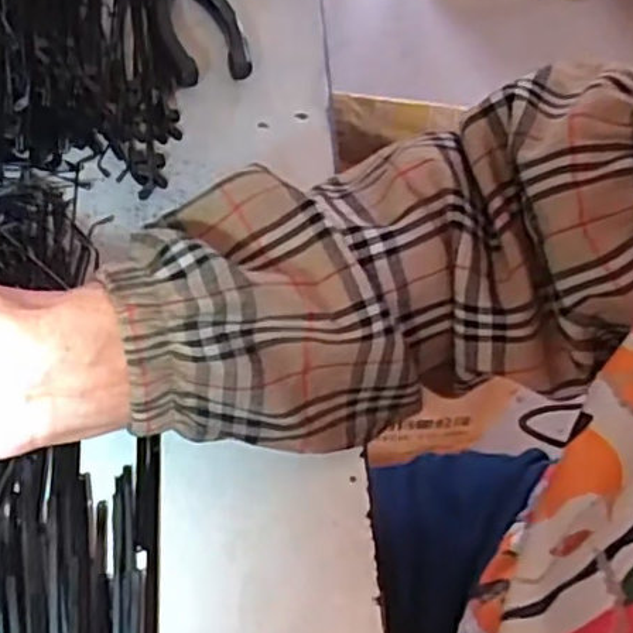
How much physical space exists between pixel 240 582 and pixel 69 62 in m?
0.280

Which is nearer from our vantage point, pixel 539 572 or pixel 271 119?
pixel 539 572

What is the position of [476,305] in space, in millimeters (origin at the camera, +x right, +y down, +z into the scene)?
(60, -4, 316)

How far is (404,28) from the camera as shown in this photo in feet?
5.852

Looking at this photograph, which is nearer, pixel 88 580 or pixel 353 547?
pixel 88 580

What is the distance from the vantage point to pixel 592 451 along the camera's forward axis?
0.338 metres

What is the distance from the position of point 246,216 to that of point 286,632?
156 mm

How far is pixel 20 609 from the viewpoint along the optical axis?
0.902 ft

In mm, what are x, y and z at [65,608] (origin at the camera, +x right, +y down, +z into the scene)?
(-92, 107, 284)

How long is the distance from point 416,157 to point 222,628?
0.199 meters

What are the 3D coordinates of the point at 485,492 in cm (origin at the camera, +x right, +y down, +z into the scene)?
(10.1, 10.8, 51.1)

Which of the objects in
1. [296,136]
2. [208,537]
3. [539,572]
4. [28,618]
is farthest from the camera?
[296,136]

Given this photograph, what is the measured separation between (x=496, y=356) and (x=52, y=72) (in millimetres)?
267

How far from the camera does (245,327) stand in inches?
11.19

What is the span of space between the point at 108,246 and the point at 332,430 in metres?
0.150

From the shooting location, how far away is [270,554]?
0.315 metres

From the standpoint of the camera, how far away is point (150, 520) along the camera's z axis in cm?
31.6

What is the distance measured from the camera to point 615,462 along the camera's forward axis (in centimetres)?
33.2

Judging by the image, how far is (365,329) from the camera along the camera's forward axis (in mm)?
301

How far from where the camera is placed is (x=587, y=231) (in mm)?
294

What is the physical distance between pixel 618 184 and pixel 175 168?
227 mm

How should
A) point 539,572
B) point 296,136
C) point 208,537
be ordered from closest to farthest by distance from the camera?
point 208,537, point 539,572, point 296,136

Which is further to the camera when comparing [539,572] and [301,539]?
[539,572]
